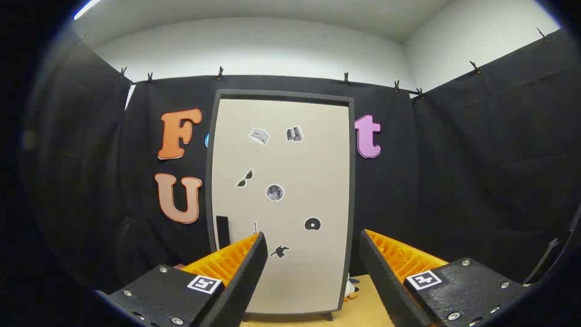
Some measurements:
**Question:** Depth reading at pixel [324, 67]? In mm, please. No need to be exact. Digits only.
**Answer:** 1403

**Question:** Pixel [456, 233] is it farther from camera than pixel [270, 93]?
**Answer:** yes

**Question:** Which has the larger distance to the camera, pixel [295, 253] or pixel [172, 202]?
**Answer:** pixel [172, 202]

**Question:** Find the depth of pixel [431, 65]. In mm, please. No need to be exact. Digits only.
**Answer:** 1205

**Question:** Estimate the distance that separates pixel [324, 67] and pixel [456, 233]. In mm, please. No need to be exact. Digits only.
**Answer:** 1605

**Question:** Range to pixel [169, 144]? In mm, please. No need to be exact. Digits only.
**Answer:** 1035

